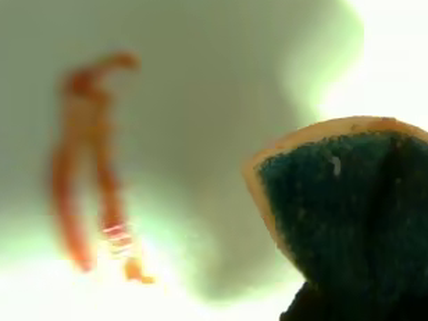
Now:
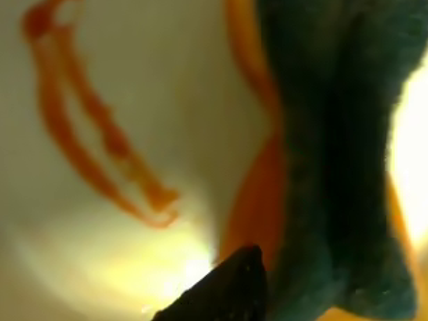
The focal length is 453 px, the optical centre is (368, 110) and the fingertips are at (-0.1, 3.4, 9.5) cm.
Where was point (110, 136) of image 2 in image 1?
[110, 211]
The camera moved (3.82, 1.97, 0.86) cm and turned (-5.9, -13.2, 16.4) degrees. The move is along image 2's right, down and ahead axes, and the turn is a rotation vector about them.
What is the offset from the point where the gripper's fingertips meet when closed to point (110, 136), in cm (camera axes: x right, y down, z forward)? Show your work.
Match in image 1: (110, 211)
Lens distortion: small
With the camera's turn undone = (110, 211) rotated by (5.9, 13.2, -16.4) degrees = (264, 204)
Parallax in x = 264 − 110 = 154 px
Pixels from centre = 264 − 368 = -104 px
Depth = (focal length × move right − pixels from centre × move ahead) / parallax = (453 × 3.82 − (-104) × 0.86) / 154 = (1730.46 − (-89.44)) / 154 = 1819.9 / 154 = 11.8 cm
Right of the camera = (x − centre x) × depth / focal length = (110 − 368) × 11.8 / 453 = -6.7 cm
Down from the camera = (y − centre y) × depth / focal length = (136 − 110) × 11.8 / 453 = 0.7 cm
Offset = (right, down, depth) − fingertips = (-6.7, 0.7, 11.8) − (-0.1, 3.4, 9.5) = (-6.6, -2.7, 2.3) cm
Between the fingers? no
